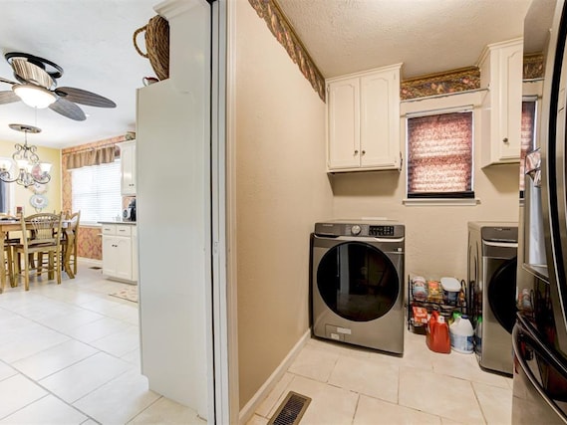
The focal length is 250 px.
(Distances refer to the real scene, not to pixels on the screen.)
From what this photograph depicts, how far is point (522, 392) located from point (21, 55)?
148 inches

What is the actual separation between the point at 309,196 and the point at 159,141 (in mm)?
1134

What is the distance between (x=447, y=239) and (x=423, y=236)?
203mm

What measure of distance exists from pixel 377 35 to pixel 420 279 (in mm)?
2007

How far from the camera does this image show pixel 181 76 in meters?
1.25

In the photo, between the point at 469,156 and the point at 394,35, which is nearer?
the point at 394,35

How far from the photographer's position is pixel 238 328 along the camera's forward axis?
1203 millimetres

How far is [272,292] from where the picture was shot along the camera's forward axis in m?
1.50

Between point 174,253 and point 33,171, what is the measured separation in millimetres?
4334

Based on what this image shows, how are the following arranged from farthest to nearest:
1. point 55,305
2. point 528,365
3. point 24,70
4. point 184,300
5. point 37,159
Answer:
point 37,159
point 55,305
point 24,70
point 184,300
point 528,365

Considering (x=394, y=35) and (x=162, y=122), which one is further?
(x=394, y=35)

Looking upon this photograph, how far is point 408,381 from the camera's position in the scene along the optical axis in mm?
1525

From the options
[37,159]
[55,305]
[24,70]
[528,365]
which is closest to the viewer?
[528,365]

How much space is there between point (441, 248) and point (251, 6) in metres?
2.38

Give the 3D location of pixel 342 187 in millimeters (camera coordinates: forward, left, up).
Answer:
(2679, -626, 262)

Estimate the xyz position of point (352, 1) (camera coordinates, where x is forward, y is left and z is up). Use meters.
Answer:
(1.49, -0.41, 1.24)

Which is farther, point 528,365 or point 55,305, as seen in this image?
point 55,305

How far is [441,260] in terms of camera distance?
233 centimetres

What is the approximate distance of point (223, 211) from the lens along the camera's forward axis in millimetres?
1126

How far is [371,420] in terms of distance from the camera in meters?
1.24

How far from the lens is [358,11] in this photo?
156 centimetres

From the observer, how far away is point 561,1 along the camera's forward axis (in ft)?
1.66

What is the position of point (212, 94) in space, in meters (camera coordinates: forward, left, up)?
(1.14, 0.32, 0.53)
